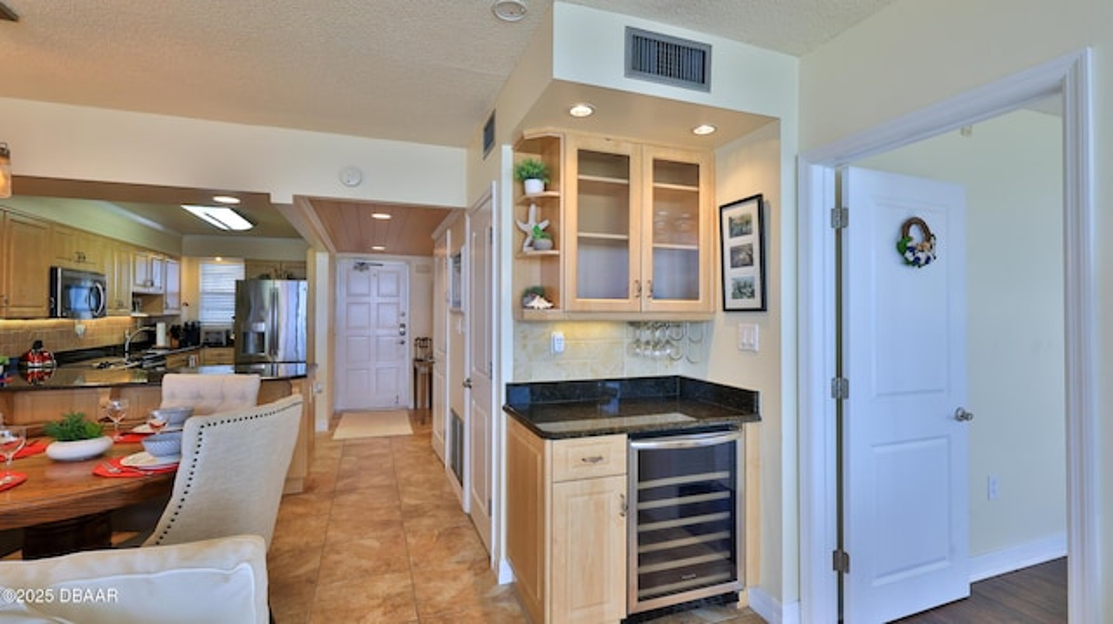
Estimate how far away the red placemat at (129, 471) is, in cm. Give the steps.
Opposite edges: (93, 468), (176, 468)
Actual size: about 30.1 cm
Size in the image = 176 - 93 = 83 px
Focal length: about 510 px
Distance from the camera = focal length * actual size / size in the image = 510 * 30.1 / 83 = 185.0 cm
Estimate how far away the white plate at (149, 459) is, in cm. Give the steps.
Opposite edges: (121, 458), (177, 464)
Actual size: about 21.3 cm
Size in the image = sqrt((177 - 121)^2 + (464 - 458)^2) = 56 px
Distance from the camera = focal length * actual size / size in the image = 510 * 21.3 / 56 = 194.0 cm
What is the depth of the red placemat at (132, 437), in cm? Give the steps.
Opposite edges: (114, 442), (151, 432)
Actual size: about 17.2 cm
Size in the image = sqrt((151 - 114)^2 + (442 - 432)^2) = 38 px
Distance from the camera = focal length * actual size / size in the image = 510 * 17.2 / 38 = 230.8 cm
